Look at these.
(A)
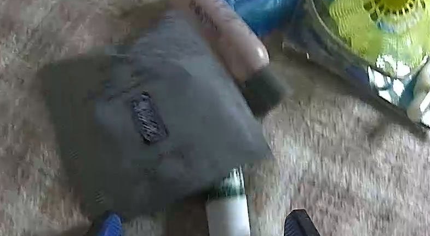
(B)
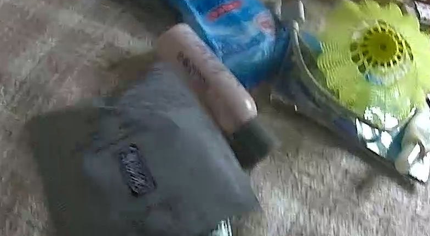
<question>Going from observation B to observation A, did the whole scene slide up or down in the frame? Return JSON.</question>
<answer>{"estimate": "up"}</answer>
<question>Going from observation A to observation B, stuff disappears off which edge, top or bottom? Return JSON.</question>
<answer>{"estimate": "bottom"}</answer>
